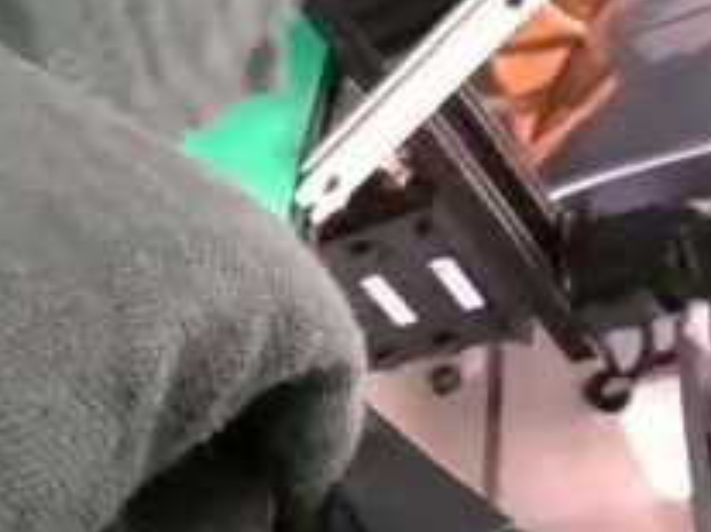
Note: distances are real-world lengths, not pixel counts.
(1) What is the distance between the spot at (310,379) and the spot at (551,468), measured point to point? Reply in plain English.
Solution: 289.2 cm or so.
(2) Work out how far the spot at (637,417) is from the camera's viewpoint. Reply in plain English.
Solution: The depth is 331.1 cm.
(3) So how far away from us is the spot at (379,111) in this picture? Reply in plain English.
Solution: The spot at (379,111) sits about 52.1 cm away.
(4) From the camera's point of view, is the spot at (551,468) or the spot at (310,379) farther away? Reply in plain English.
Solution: The spot at (551,468) is further.
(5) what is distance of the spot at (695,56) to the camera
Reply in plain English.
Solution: Looks like 132.7 cm.
